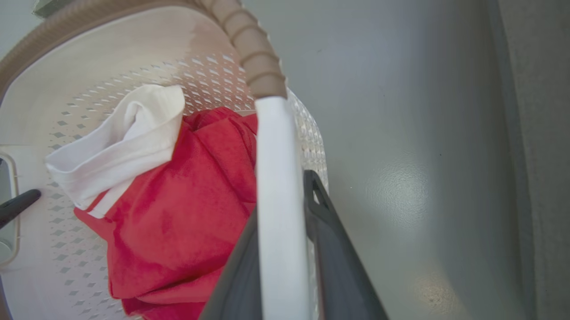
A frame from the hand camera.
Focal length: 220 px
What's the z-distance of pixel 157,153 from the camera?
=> Roughly 6.1 inches.
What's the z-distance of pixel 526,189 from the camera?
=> Roughly 6.5 inches.
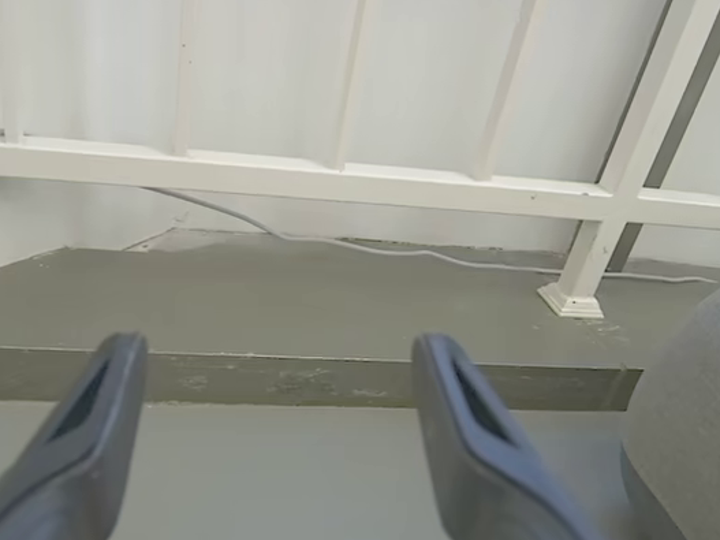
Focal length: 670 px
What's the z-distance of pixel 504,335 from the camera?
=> Roughly 36.3 inches.
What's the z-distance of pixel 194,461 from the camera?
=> Roughly 27.6 inches.
